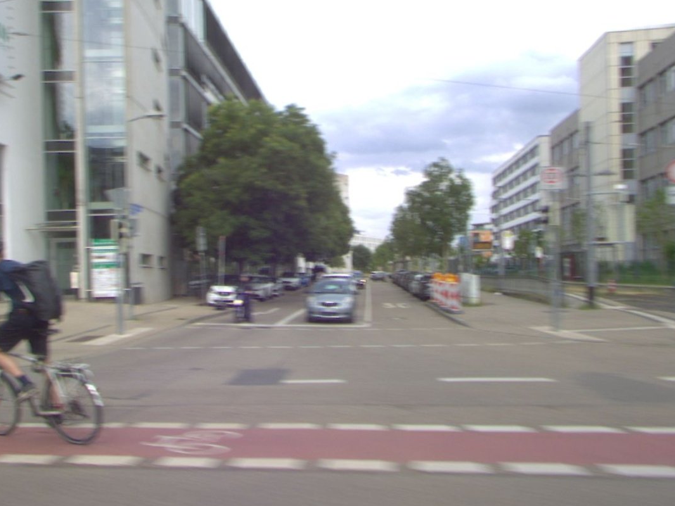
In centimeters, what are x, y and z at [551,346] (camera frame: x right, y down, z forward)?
(431, 183, 1310)

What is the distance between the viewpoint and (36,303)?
542cm

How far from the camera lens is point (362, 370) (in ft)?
33.5

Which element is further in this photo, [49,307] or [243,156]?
[243,156]

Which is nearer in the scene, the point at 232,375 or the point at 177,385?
the point at 177,385

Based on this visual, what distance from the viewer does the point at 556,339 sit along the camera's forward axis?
47.3 feet

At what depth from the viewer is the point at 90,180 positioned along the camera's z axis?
27739 millimetres

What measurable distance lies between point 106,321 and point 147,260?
29.1 feet

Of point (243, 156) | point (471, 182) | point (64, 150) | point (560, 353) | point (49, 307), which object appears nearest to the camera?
point (49, 307)

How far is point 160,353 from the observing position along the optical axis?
13.2 meters

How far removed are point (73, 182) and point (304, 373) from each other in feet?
82.9

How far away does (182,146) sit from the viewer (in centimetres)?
3836

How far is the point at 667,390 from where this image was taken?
8.20 metres

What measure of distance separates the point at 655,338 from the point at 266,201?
22.0 meters

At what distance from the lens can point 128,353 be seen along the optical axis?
1305cm

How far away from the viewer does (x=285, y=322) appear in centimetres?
2116

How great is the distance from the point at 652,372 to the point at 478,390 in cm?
299

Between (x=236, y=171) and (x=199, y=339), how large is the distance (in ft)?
51.0

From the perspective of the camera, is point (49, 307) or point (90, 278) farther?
point (90, 278)

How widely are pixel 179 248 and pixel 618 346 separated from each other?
98.0 ft

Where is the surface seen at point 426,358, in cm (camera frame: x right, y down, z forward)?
(160, 185, 1151)

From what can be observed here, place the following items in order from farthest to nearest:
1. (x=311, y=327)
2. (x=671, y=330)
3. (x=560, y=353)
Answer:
1. (x=311, y=327)
2. (x=671, y=330)
3. (x=560, y=353)

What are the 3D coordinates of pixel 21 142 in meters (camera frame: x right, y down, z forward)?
(-13.82, -4.66, 26.15)
